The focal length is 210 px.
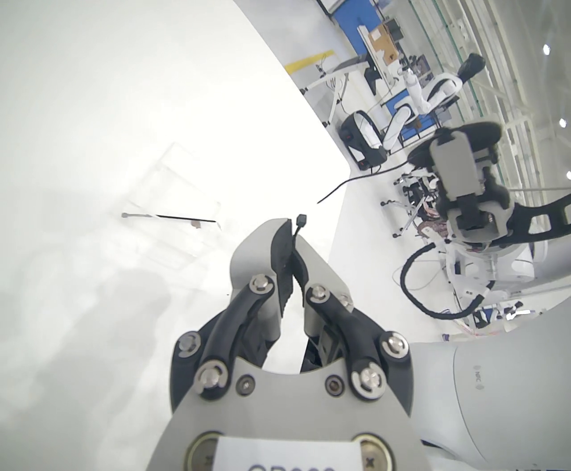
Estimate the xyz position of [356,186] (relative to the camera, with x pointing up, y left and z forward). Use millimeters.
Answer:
(603, -804, 2610)

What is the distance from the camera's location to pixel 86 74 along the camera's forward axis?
0.218 meters

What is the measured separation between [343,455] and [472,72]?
10.136 ft

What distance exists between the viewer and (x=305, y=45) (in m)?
2.927

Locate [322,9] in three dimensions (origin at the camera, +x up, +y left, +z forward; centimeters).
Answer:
(479.8, -65.8, 420.8)

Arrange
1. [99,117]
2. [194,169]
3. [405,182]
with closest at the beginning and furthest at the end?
[99,117] → [194,169] → [405,182]

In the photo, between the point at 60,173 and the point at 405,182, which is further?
the point at 405,182

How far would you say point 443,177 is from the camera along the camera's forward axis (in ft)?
0.486

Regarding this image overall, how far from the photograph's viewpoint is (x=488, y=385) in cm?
30.9

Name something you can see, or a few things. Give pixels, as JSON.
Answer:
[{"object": "zip tie", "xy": [301, 219]}]

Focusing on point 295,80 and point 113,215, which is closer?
point 113,215

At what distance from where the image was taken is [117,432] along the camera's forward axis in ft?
0.508

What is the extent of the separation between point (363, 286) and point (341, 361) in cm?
209.8

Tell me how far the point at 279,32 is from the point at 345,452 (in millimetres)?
3457

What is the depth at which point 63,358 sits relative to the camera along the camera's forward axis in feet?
0.488

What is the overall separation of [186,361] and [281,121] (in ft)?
1.740

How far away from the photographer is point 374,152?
8.333 ft

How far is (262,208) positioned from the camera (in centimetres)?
36.0
